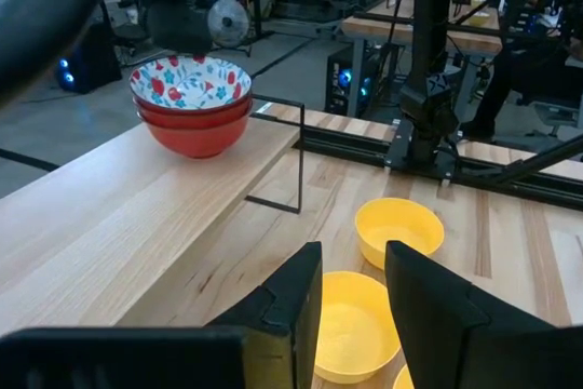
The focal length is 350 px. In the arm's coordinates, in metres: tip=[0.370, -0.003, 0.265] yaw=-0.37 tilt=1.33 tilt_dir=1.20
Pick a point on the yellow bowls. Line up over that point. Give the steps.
Yellow bowls: at (398, 229)
Spot straight below the gripper: below the picture
Gap right in the picture ~ 0.102 m
Gap up in the picture ~ 0.327 m
Picture right, in the arm's axes = (cos(yaw), sin(yaw)) = (cos(-0.37), sin(-0.37)) = (0.932, -0.362)
Picture up, in the arm's axes = (-sin(yaw), cos(yaw)) = (0.362, 0.932)
Move = gap right * picture right + gap up * picture up = 0.102 * (0.932, -0.362) + 0.327 * (0.362, 0.932) = (0.213, 0.268) m
Goal = tip + move = (0.370, -0.003) + (0.213, 0.268) = (0.583, 0.265) m
Distance to move = sqrt(0.213**2 + 0.268**2) = 0.342 m
Already lined up (within 0.02 m)? 0.342 >= 0.02, so no
